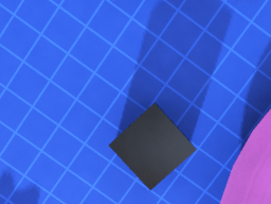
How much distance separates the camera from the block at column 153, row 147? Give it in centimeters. The depth is 13 cm.
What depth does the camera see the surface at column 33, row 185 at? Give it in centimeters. Close to 16 cm.
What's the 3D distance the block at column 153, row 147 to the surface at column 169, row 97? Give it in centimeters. approx 3 cm
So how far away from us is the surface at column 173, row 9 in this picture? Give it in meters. Roughly 0.15 m.
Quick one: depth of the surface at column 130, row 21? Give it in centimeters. Maybe 15 cm.
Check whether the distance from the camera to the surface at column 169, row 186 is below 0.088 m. no
